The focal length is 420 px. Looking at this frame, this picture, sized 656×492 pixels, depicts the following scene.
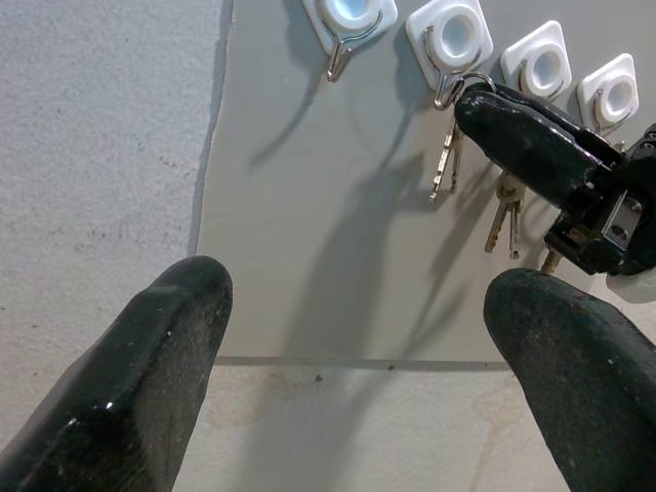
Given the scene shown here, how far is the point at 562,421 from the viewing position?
0.074 metres

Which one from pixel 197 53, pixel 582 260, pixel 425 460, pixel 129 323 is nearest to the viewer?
pixel 129 323

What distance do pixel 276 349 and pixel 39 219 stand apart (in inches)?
5.73

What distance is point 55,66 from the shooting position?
0.180m

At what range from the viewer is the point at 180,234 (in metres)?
0.221

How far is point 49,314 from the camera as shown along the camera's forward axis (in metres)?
0.216

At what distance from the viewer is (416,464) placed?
34.3cm

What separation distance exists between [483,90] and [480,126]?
0.060 feet

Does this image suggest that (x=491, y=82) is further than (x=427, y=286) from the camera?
No

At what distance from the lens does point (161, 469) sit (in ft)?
0.217

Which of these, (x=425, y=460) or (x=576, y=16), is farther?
(x=425, y=460)

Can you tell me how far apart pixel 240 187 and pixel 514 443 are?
333mm

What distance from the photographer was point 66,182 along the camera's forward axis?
7.76 inches

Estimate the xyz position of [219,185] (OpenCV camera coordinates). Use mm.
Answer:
(-59, -32, 217)

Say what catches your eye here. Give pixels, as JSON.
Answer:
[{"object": "key", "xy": [443, 165]}]

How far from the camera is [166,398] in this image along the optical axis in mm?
65

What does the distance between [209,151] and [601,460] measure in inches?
7.75

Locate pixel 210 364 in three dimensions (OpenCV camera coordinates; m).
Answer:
(-0.027, 0.025, 0.090)
